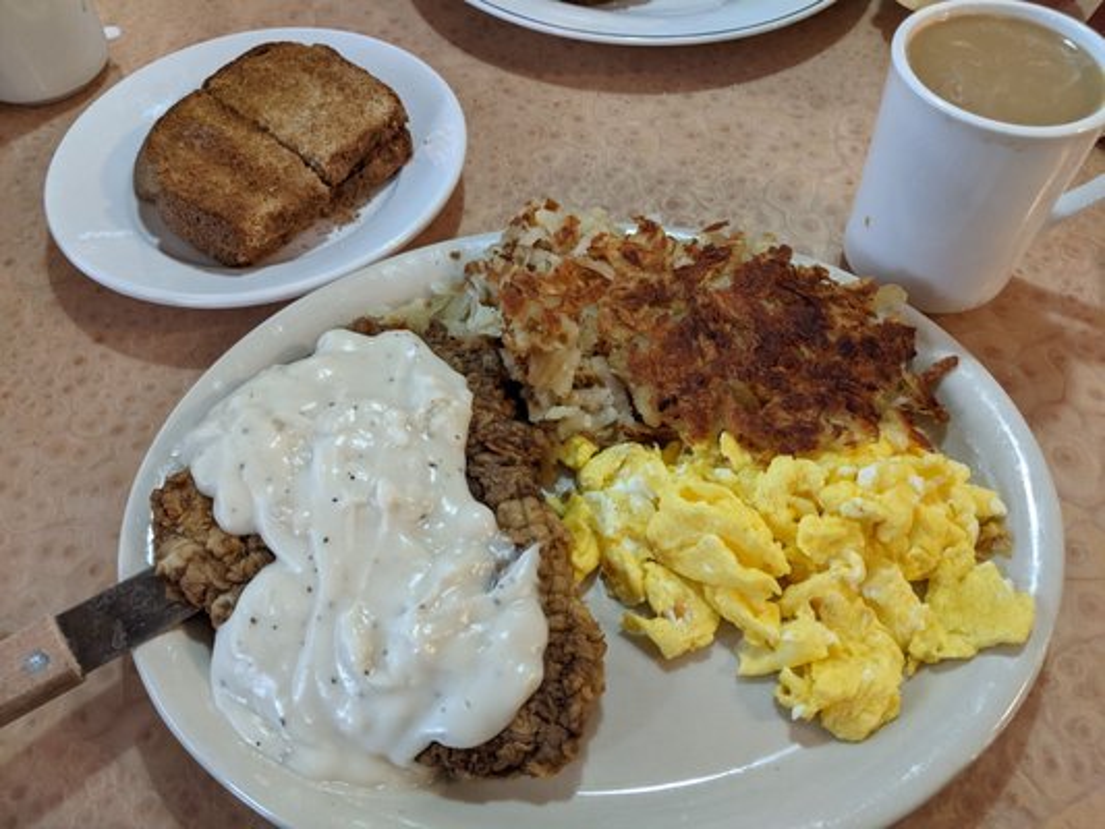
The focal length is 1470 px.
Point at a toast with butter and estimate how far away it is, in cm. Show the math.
Location: (272, 150)
Opposite edges: (144, 199), (397, 98)
Span in the image = sqrt((397 - 144)^2 + (199 - 98)^2) = 272 px
True span: about 10.2 cm
Depth = focal length * true span / span in the image = 1470 * 10.2 / 272 = 55.1 cm
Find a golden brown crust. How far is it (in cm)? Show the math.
Location: (697, 334)
Opposite edges: (469, 276), (942, 409)
Span in the image = sqrt((942 - 469)^2 + (409 - 276)^2) = 491 px
True span: about 15.7 cm
Depth = focal length * true span / span in the image = 1470 * 15.7 / 491 = 47.0 cm
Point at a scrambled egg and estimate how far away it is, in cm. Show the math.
Location: (799, 564)
Opposite edges: (562, 515), (1031, 610)
Span in the image = sqrt((1031 - 562)^2 + (610 - 515)^2) = 479 px
True span: about 14.0 cm
Depth = focal length * true span / span in the image = 1470 * 14.0 / 479 = 43.0 cm
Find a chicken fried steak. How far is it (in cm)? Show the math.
Location: (517, 519)
Opposite edges: (177, 473), (604, 643)
Span in the image = sqrt((604 - 177)^2 + (643 - 473)^2) = 460 px
True span: about 13.2 cm
Depth = focal length * true span / span in the image = 1470 * 13.2 / 460 = 42.2 cm
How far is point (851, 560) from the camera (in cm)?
42.9
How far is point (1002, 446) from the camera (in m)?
0.456
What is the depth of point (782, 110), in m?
0.618
